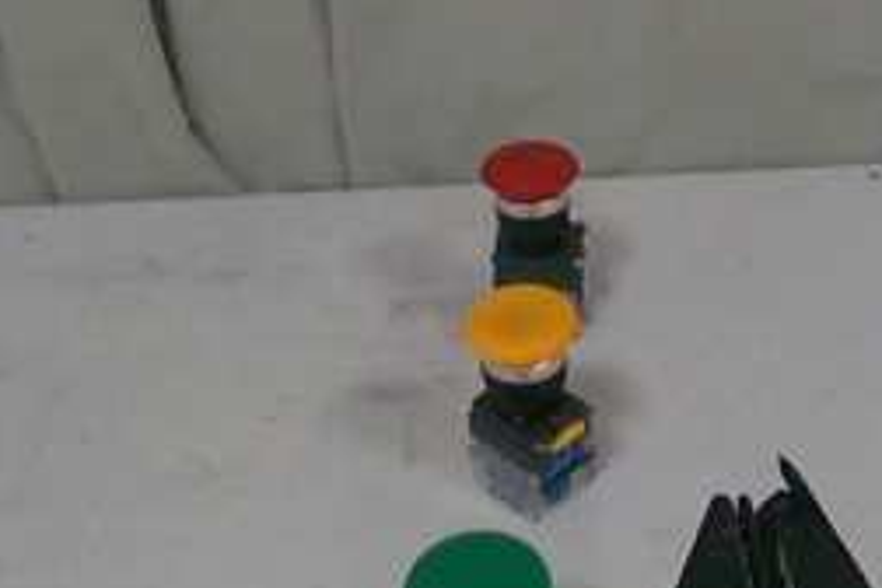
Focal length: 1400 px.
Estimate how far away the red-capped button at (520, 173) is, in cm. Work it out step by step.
Physical size: about 3.6 cm
Edges: (481, 173), (575, 173)
Size in pixels = 575 - 481 = 94 px
Depth = focal length * physical size / size in pixels = 1400 * 3.6 / 94 = 53.6 cm
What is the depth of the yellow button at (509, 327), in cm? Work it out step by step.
Physical size: about 3.6 cm
Edges: (467, 327), (579, 327)
Size in pixels = 579 - 467 = 112 px
Depth = focal length * physical size / size in pixels = 1400 * 3.6 / 112 = 45.0 cm
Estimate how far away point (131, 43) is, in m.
0.594
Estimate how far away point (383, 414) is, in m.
0.533
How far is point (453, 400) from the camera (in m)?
0.538
